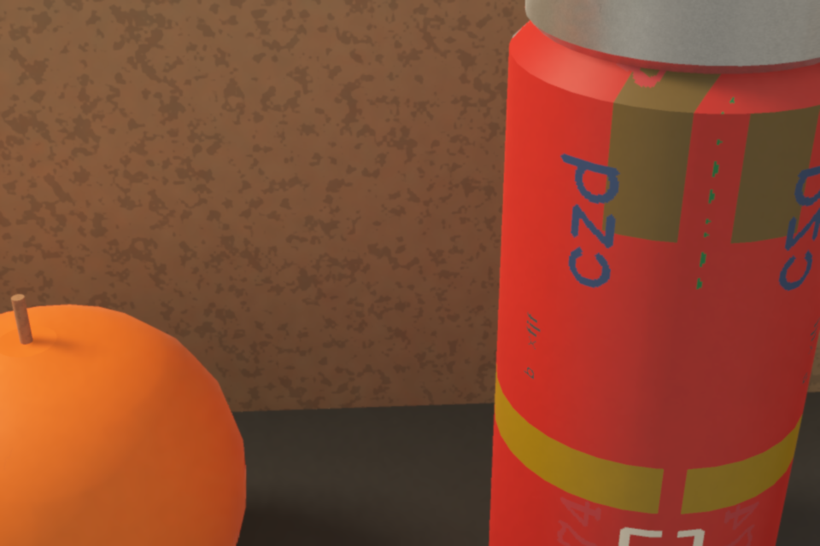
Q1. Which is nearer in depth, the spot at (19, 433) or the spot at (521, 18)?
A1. The spot at (19, 433) is nearer.

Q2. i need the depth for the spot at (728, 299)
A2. Maybe 19.2 cm.

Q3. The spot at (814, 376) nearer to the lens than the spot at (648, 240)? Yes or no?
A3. No

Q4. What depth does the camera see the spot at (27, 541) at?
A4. It's roughly 20.2 cm from the lens.

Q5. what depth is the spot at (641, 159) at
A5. Looks like 18.2 cm.

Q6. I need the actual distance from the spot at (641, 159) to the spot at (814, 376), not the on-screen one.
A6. The distance is about 18.1 cm.

